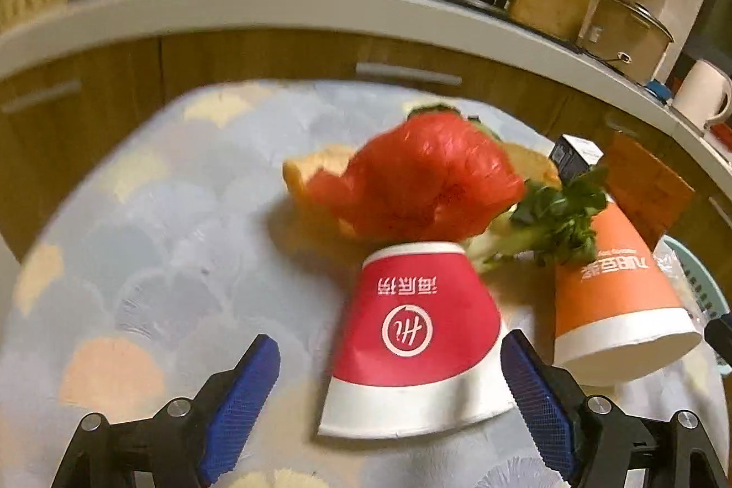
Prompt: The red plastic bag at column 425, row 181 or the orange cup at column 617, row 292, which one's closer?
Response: The red plastic bag is nearer the lens.

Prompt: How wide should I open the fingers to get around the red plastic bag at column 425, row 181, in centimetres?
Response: 7.2 cm or so.

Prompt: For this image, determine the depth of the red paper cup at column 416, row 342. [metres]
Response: That's 0.127 m.

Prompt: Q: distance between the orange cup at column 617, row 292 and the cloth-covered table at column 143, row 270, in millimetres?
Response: They're about 249 mm apart.

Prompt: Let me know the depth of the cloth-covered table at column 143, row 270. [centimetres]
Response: 14.2 cm or so.

